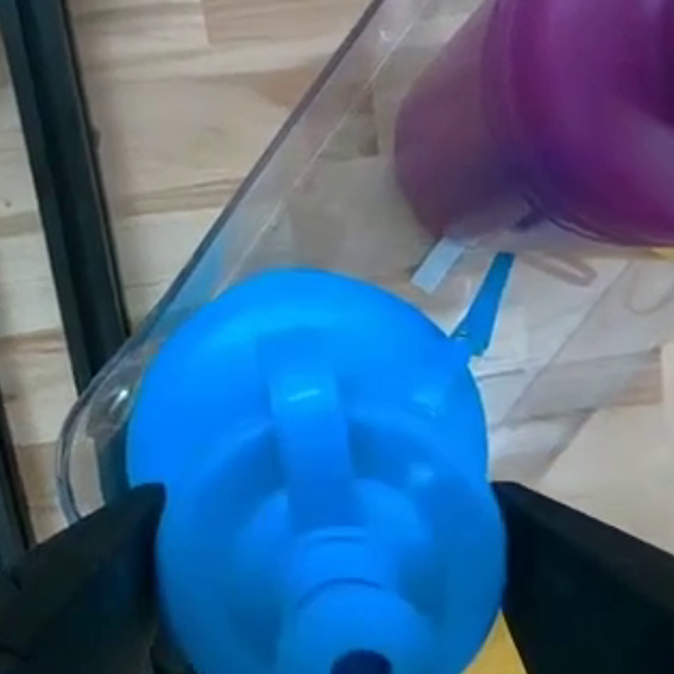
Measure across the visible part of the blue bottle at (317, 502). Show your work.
Real size: about 4.2 cm
Edges: (157, 533), (486, 471)
Apparent size = sqrt((486 - 157)^2 + (533 - 471)^2) = 335 px
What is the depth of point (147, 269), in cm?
26.4
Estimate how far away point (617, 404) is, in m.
0.275
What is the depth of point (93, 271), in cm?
24.8
